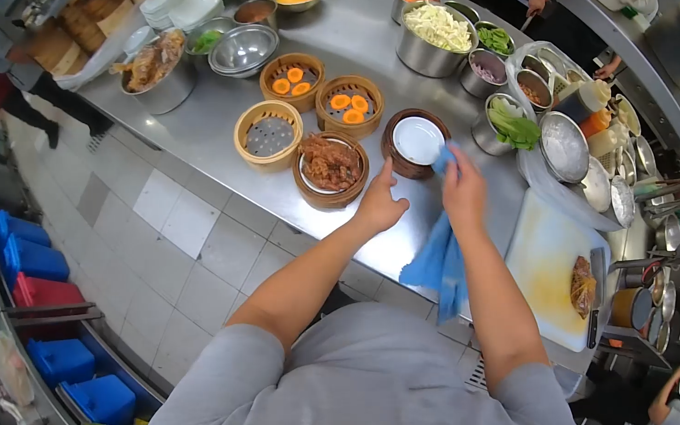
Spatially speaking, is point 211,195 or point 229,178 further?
point 211,195

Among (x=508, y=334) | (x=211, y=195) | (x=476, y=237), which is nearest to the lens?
(x=508, y=334)

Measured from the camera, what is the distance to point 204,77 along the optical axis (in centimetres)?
65.5

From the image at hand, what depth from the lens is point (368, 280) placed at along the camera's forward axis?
1.443 meters

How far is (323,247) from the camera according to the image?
44.1 cm

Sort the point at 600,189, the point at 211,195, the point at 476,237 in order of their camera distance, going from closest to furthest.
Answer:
1. the point at 476,237
2. the point at 600,189
3. the point at 211,195

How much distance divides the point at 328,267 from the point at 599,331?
824 millimetres

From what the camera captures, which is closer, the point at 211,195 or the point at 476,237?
the point at 476,237

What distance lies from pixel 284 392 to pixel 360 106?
0.556 metres

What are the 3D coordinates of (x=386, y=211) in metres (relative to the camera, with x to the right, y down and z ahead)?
(0.080, -0.001, 0.487)

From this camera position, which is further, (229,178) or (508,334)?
(229,178)

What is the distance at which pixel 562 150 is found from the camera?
549 millimetres

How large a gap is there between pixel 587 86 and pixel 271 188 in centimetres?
82.9

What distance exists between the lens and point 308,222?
0.588 meters

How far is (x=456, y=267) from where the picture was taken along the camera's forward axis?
53.4 centimetres

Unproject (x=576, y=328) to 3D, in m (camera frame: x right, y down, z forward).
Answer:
(0.625, 0.302, 0.508)

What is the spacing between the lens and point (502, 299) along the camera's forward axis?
0.345 m

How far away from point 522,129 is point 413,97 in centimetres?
36.5

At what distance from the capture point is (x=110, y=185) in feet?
5.014

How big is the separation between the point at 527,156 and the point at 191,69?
901 mm

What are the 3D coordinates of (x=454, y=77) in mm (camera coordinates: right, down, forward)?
(311, -383, 684)

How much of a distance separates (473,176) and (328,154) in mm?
259

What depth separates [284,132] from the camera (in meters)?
0.574
